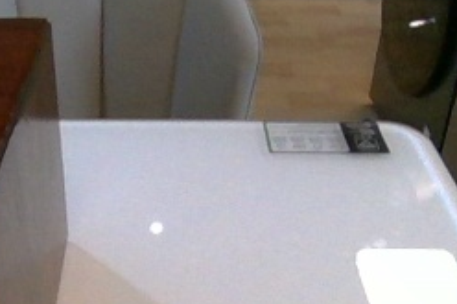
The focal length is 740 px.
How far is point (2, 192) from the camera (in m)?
0.394
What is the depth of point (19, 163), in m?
0.442
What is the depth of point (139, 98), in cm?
125.4
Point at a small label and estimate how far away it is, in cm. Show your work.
Pixel: (338, 137)
Edge pixels: (268, 138), (382, 136)
Size in the image = sqrt((382 - 268)^2 + (138 - 136)^2) = 114 px
Physical size ≈ 13.3 cm
Distance from the camera = focal length * physical size / size in the image = 740 * 13.3 / 114 = 86.3 cm
